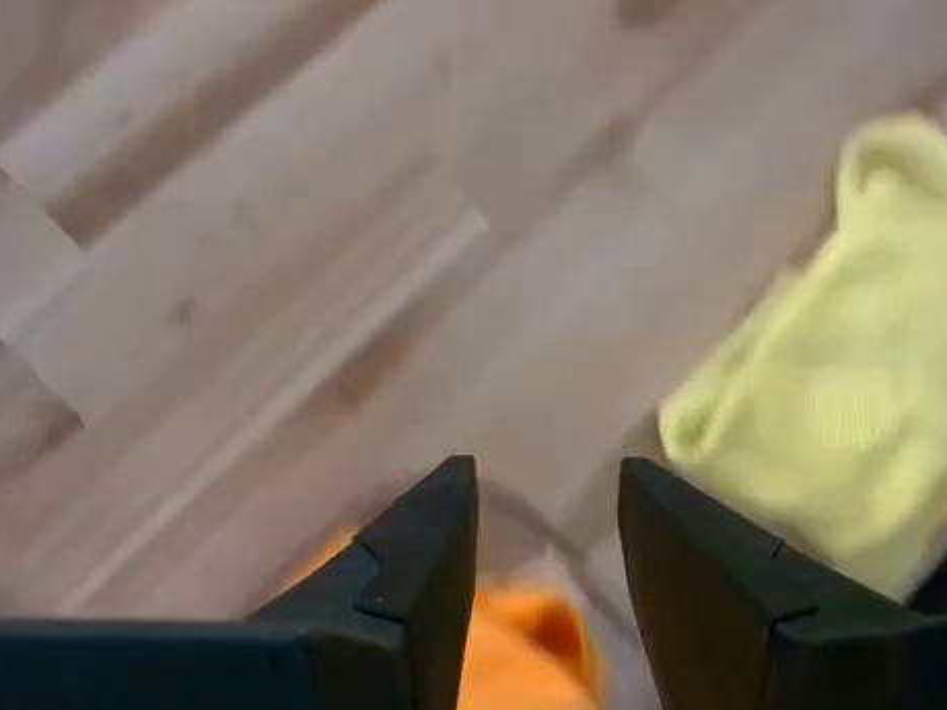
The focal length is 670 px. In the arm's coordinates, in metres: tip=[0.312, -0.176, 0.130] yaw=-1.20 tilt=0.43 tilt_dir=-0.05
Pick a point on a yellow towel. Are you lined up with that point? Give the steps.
Yellow towel: at (840, 422)
Where the gripper would land: (453, 444)
Error right in the image ≈ 0.135 m
Error up in the image ≈ 0.007 m
Image right, in the arm's axes = (cos(yaw), sin(yaw)) = (cos(-1.20), sin(-1.20)) = (0.362, -0.932)
Image up, in the arm's axes = (-sin(yaw), cos(yaw)) = (0.932, 0.362)
Move = error right × image right + error up × image up = 0.135 × (0.362, -0.932) + 0.007 × (0.932, 0.362) = (0.055, -0.123) m
Goal = tip + move = (0.312, -0.176) + (0.055, -0.123) = (0.367, -0.299) m
Length of the move = √(0.055² + (-0.123)²) = 0.135 m
Lined up (within 0.02 m)? 0.135 ≥ 0.02, so no
